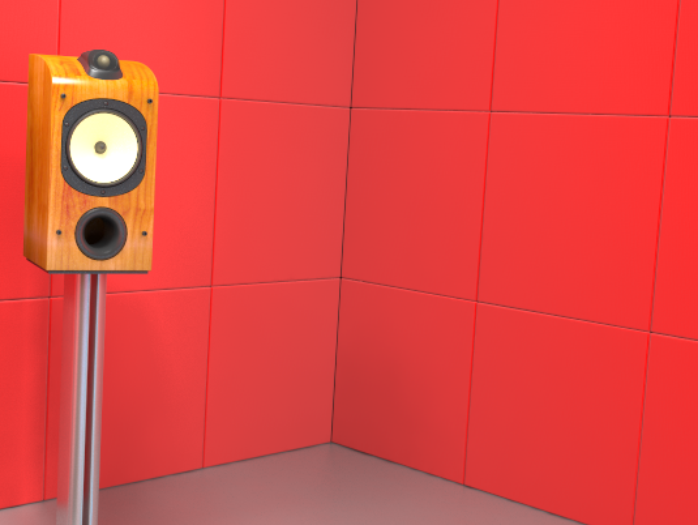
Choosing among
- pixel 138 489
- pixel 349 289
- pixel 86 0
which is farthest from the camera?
pixel 349 289

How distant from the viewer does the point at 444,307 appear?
3.18m

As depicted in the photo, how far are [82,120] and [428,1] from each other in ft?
4.45

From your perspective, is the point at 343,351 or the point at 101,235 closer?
the point at 101,235

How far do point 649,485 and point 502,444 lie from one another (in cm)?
42

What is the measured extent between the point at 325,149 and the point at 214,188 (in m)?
0.42

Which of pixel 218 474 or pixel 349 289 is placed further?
pixel 349 289

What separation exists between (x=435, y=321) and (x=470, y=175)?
41 centimetres

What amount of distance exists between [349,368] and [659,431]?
991 mm

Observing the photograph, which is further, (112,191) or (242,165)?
(242,165)

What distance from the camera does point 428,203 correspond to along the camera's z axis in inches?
126

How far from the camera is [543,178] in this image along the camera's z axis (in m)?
2.94

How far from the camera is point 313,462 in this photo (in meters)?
3.26

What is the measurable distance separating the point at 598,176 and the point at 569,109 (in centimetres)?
19

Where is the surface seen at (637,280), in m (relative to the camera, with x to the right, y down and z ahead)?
(0.67, 0.04, 2.78)

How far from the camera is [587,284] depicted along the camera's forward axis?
287cm

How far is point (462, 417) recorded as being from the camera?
3146 mm

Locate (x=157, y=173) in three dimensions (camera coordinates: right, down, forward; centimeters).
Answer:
(-49, -23, 290)

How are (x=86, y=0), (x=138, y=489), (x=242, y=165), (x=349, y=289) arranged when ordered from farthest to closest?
(x=349, y=289)
(x=242, y=165)
(x=138, y=489)
(x=86, y=0)

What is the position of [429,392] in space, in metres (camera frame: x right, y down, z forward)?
(0.22, 0.36, 3.22)

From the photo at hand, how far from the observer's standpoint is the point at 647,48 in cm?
274

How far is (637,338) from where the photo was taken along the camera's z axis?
2.78 metres

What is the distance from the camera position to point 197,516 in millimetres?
2743
